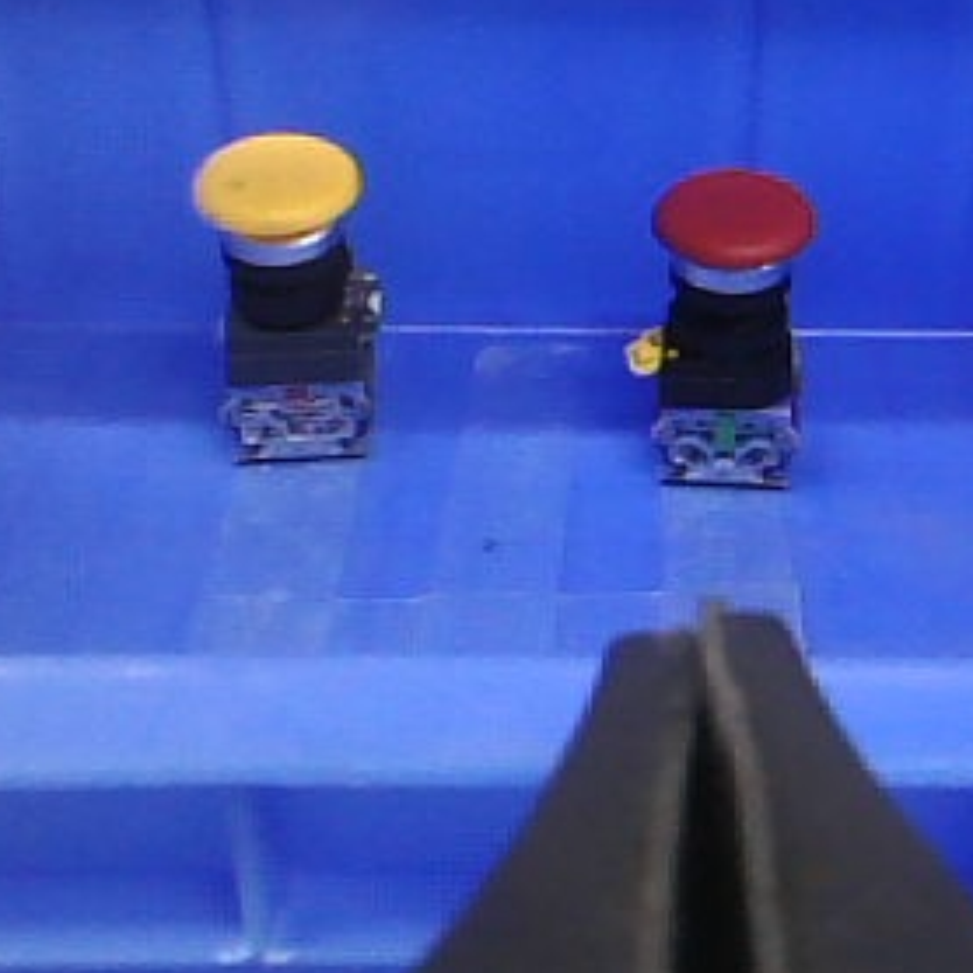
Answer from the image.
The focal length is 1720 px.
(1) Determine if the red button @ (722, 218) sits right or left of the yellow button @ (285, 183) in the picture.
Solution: Right
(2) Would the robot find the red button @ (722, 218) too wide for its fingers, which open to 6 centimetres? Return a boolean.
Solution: False
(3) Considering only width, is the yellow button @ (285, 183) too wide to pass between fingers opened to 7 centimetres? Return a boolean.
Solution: False
